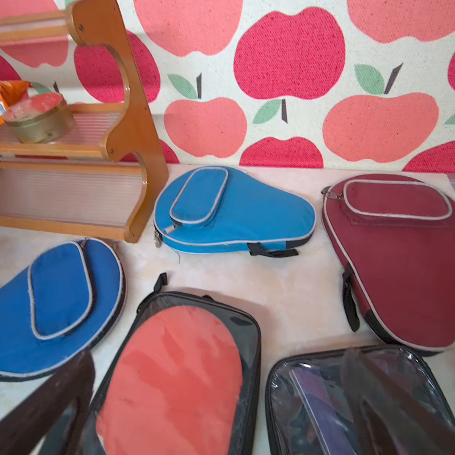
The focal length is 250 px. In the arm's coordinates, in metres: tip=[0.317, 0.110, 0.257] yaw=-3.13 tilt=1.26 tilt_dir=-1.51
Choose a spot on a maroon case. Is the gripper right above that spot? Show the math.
Maroon case: at (399, 229)
Going straight down, the gripper lands at: (244, 445)
Error right in the picture ≈ 0.241 m
Error up in the picture ≈ 0.222 m
Picture right, in the arm's axes = (cos(yaw), sin(yaw)) = (cos(-3.13), sin(-3.13)) = (-1.000, -0.012)
Picture up, in the arm's axes = (-sin(yaw), cos(yaw)) = (0.012, -1.000)
Move = error right × picture right + error up × picture up = 0.241 × (-1.000, -0.012) + 0.222 × (0.012, -1.000) = (-0.238, -0.225) m
Target = tip + move = (0.317, 0.110) + (-0.238, -0.225) = (0.079, -0.115) m
Length of the move = √((-0.238)² + (-0.225)²) = 0.328 m
Lined up (within 0.02 m)? 0.328 ≥ 0.02, so no
